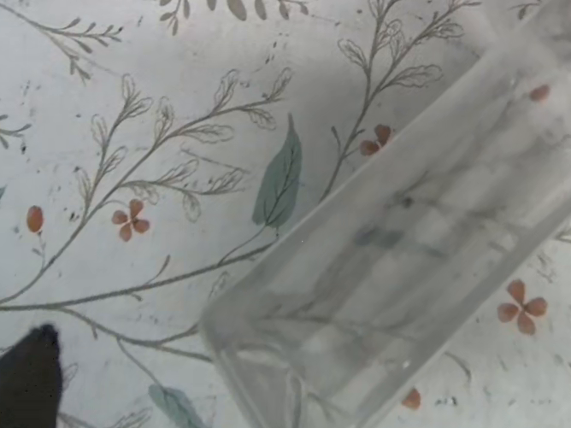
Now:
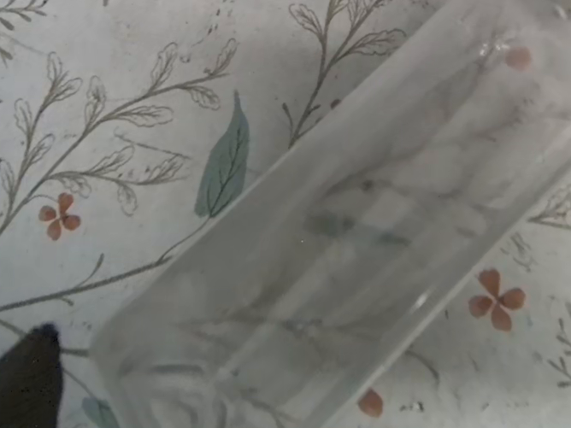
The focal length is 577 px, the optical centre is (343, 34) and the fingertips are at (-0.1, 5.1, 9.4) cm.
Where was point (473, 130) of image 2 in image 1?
[501, 156]
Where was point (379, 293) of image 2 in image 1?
[420, 299]
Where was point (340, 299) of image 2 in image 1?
[388, 303]
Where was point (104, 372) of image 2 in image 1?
[199, 350]
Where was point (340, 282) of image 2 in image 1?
[388, 287]
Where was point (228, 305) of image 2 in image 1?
[298, 301]
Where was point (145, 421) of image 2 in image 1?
[243, 388]
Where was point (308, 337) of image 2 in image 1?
[358, 335]
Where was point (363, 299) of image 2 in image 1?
[407, 303]
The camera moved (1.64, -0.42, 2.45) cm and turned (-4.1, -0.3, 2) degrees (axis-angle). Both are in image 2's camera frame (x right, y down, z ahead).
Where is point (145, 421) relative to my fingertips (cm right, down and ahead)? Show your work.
Same point in image 1: (243, 388)
Lens distortion: small
Corrected for the turn = (243, 388) rotated by (4.1, 0.3, -2) degrees = (261, 336)
Shift in x = 261 - 145 = 116 px
Pixels from centre = 261 - 343 = -82 px
Depth = (focal length · move right - pixels from centre · move ahead) / shift = (577 · 1.64 - (-82) · 2.45) / 116 = (946.28 - (-200.9)) / 116 = 1147.18 / 116 = 9.9 cm
Right of the camera ≈ -3.4 cm
Down from the camera ≈ 6.2 cm
From the fingertips = (right, down, depth) - fingertips = (-3.4, 6.2, 9.9) - (-0.1, 5.1, 9.4) = (-3.3, 1.1, 0.5) cm
If I closed now, would that point be between the fingertips? maybe
